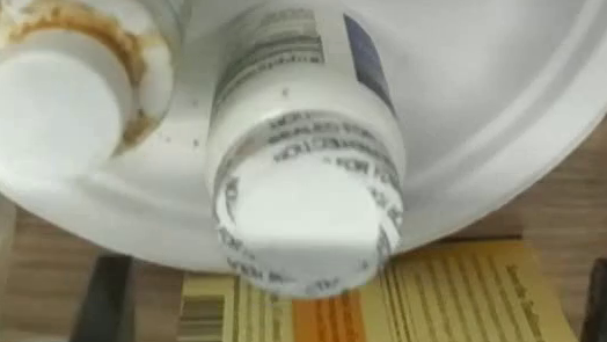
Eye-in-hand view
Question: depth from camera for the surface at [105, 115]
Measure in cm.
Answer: 15.0 cm or so.

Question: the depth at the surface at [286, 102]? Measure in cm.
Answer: Roughly 18.2 cm from the viewpoint.

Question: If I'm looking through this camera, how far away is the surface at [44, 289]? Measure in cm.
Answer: The camera is 29.2 cm from the surface at [44, 289].

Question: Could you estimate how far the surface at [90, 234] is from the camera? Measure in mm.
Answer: That's 258 mm.

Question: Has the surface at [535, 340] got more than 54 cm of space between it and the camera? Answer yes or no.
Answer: no

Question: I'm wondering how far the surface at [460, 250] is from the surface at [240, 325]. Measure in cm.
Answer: Roughly 7.6 cm in a straight line.

